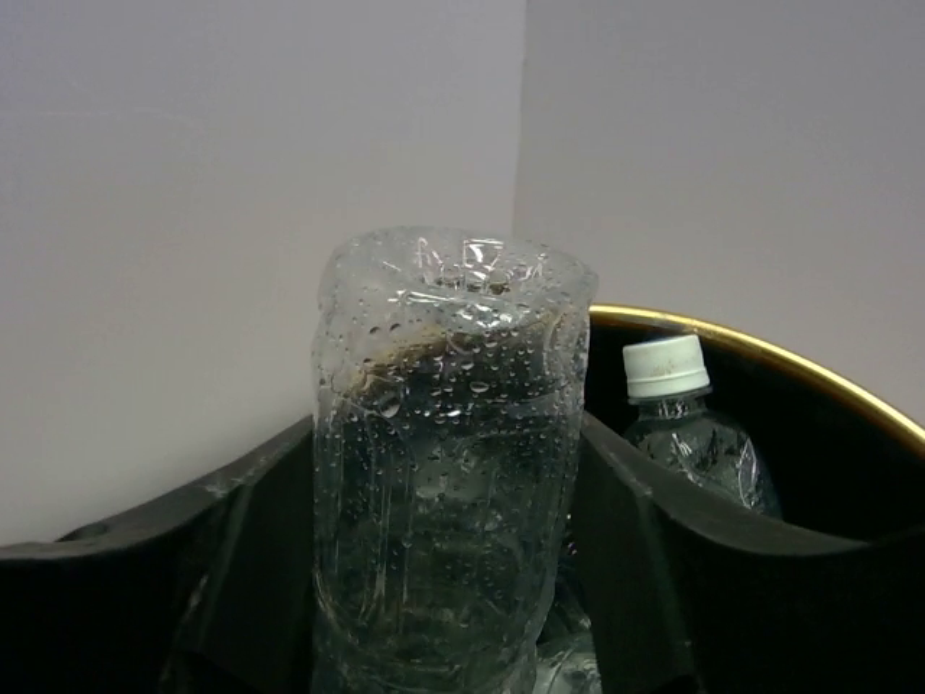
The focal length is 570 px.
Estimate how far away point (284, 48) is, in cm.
37.5
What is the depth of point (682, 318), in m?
0.24
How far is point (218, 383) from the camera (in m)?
0.46
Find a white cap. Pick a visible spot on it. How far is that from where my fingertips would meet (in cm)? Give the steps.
Where the fingertips would meet: pixel (445, 425), depth ≈ 14.9 cm
White cap: pixel (665, 367), depth ≈ 21.6 cm
Forward = object depth - fingertip depth = 21.6 - 14.9 = 6.7 cm
Right of the fingertips ≈ 8.1 cm
Down from the fingertips ≈ -1.3 cm
Distance = sqrt(forward^2 + right^2 + down^2) = sqrt(6.7^2 + 8.1^2 + (-1.3)^2) = 10.6 cm
